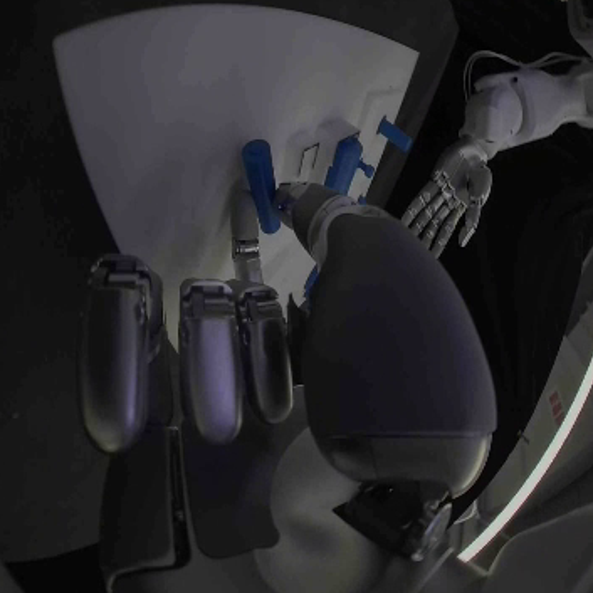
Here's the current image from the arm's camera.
Quick one: the spot at pixel 158,163 nearer the lens than the spot at pixel 192,56? (yes/no) -> No
Now find how far the spot at pixel 141,224 is from the spot at pixel 163,209. Give it in cm. -> 1.3 cm
What's the range from the camera to the spot at pixel 152,170? Give it in cm. -> 8.0 cm
Is it the spot at pixel 143,152 or the spot at pixel 141,224 that's farther from the camera? -> The spot at pixel 141,224
Estimate how far from the lens the spot at pixel 215,130 is. Give it in cm. -> 9.2 cm
Straight-line distance, the spot at pixel 215,130 to the spot at pixel 158,163? Give it in cm. -> 3.1 cm
Depth estimate for the spot at pixel 163,209, please. Give it in cm. -> 9.8 cm
